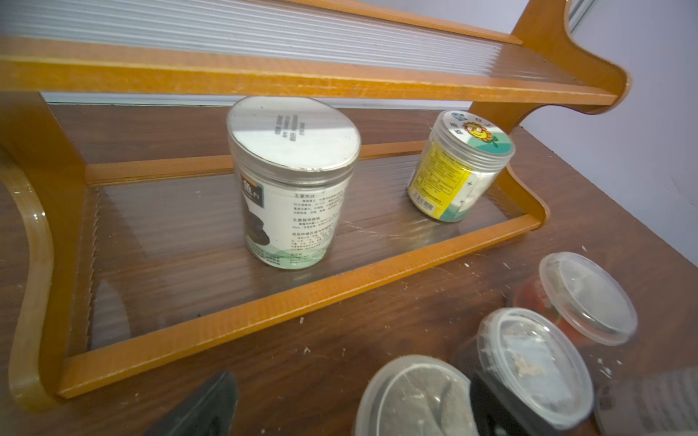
depth of point [419, 304]:
24 cm
point [434, 48] depth from viewpoint:
20 cm
point [139, 161] depth value:
25 cm
point [264, 280] depth value:
21 cm
